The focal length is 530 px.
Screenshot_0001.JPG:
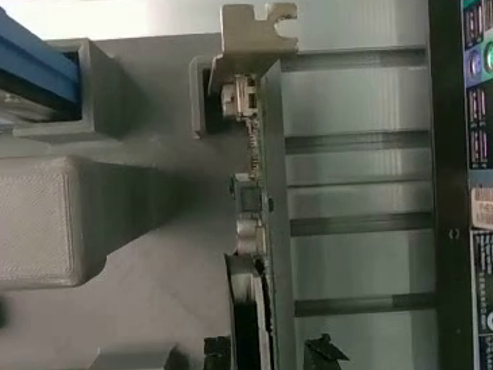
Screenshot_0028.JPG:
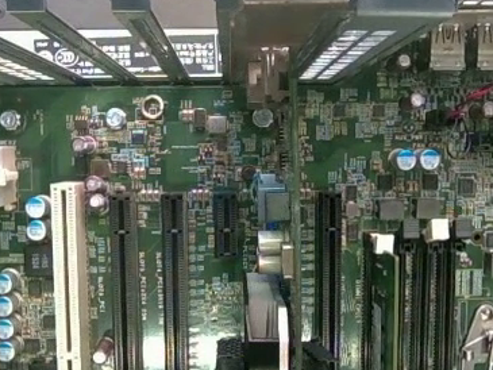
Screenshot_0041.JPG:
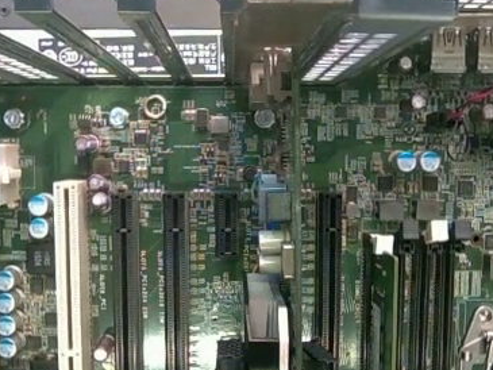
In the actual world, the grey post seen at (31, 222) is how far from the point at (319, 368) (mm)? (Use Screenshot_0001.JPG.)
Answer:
76 mm
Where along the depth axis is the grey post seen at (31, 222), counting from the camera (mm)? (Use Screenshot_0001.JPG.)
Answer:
111 mm
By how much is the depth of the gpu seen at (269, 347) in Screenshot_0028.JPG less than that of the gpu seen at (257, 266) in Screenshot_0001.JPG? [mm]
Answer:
55 mm
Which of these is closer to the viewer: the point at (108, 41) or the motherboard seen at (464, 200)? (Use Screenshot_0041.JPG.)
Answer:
the point at (108, 41)
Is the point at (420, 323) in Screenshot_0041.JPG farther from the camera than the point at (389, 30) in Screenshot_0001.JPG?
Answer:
no
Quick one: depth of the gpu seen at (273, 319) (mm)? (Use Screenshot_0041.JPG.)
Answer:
128 mm
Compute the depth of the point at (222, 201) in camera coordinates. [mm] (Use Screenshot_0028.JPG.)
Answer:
213 mm
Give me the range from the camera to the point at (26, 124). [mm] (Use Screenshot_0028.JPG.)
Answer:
210 mm
